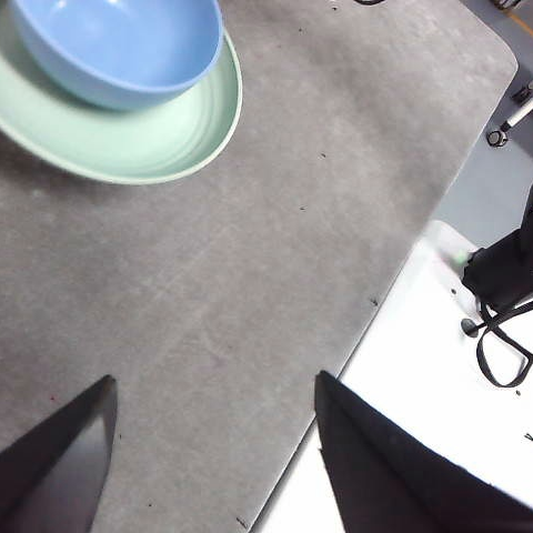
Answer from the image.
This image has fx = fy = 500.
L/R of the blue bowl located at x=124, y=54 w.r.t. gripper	left
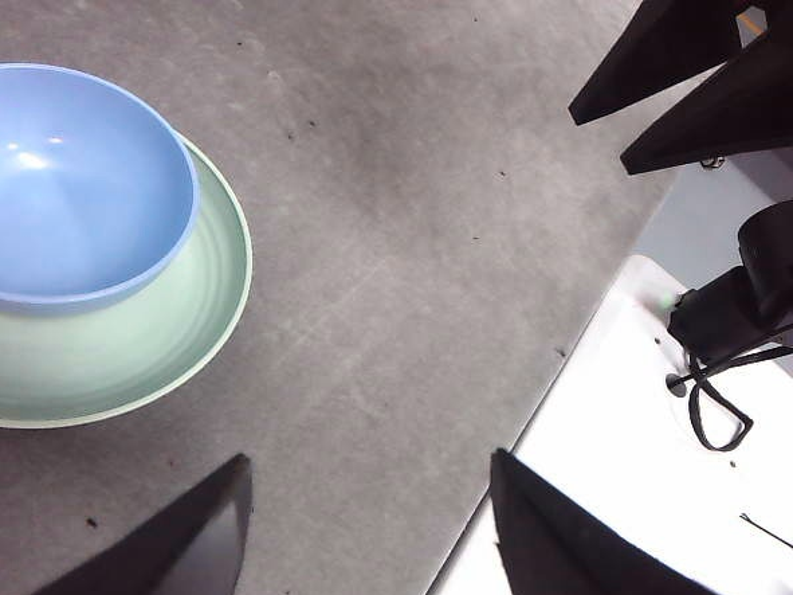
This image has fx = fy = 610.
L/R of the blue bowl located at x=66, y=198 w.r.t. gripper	left
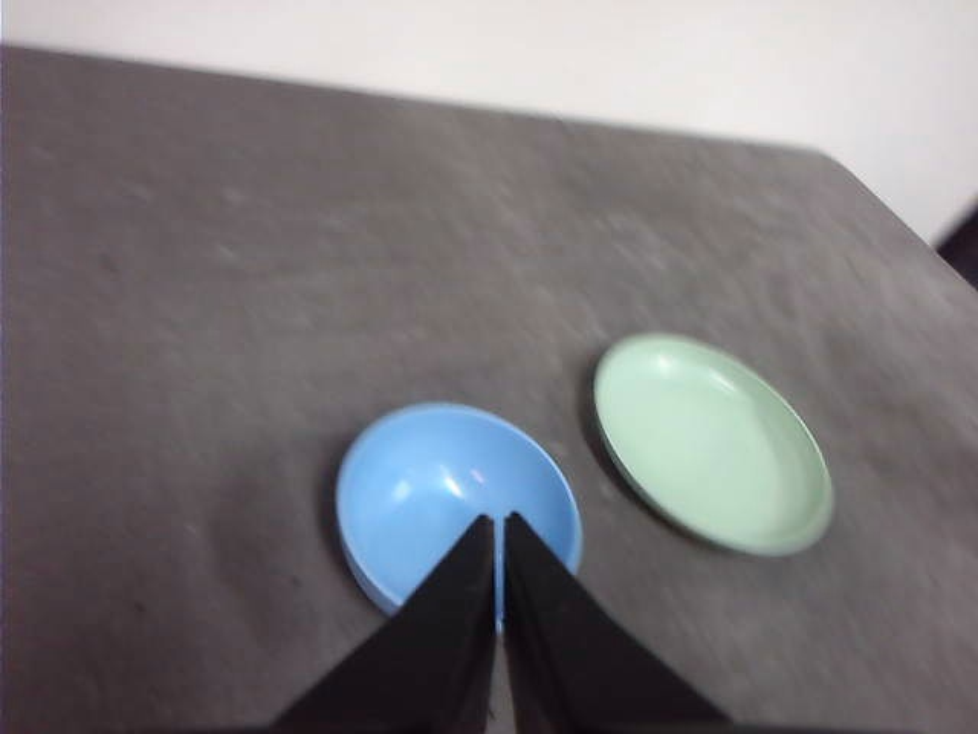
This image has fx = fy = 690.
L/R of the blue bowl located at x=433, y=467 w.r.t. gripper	left
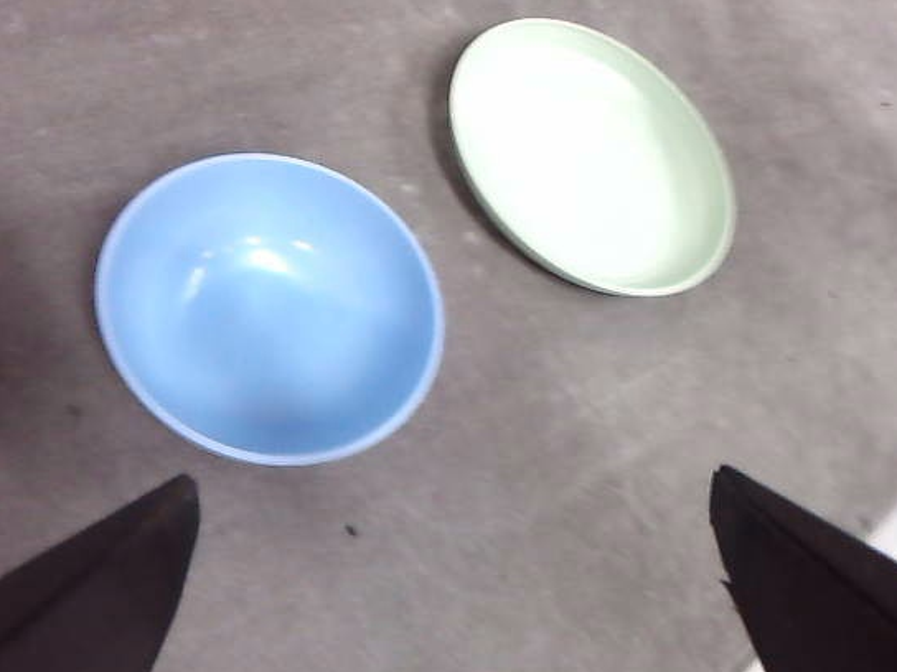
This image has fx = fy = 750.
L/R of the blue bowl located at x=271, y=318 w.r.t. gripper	left
